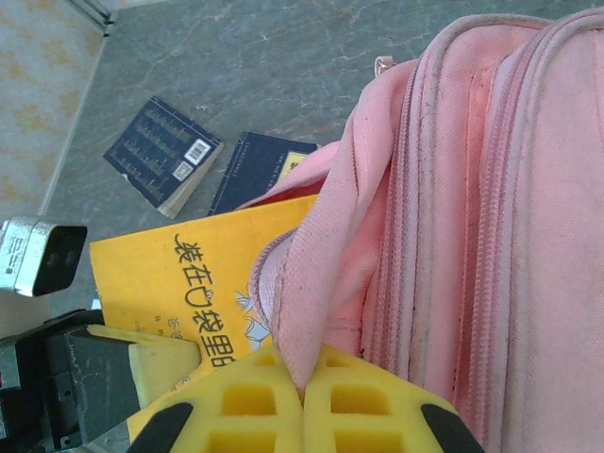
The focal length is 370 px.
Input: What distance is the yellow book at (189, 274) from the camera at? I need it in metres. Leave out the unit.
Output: 0.227
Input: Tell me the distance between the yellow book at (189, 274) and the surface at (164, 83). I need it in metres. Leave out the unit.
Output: 0.492
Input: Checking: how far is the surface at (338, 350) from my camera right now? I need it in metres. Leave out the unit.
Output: 0.085
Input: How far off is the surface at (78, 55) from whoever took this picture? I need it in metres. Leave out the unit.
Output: 0.753
